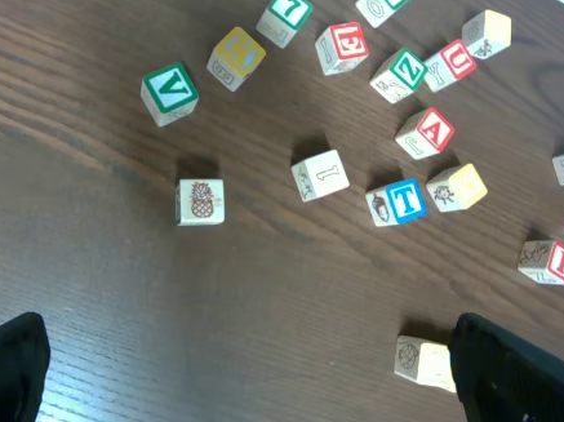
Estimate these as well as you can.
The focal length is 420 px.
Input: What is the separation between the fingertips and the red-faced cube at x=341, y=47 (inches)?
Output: roughly 11.6 in
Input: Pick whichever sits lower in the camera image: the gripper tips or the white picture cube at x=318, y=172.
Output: the gripper tips
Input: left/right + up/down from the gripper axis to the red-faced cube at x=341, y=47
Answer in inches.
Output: right by 3.0 in, then up by 1.1 in
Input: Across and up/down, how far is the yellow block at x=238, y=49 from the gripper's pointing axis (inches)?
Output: left by 0.2 in, then up by 1.1 in
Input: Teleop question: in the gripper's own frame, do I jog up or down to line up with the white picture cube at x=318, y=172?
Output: down
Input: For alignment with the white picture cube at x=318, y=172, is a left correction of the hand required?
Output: nope
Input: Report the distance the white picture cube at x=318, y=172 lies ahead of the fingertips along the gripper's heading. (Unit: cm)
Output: roughly 21.8 cm
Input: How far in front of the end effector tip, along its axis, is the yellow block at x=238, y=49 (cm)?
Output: roughly 25.4 cm
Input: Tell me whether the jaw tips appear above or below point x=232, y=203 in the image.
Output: below
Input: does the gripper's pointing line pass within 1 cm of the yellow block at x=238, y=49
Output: nope
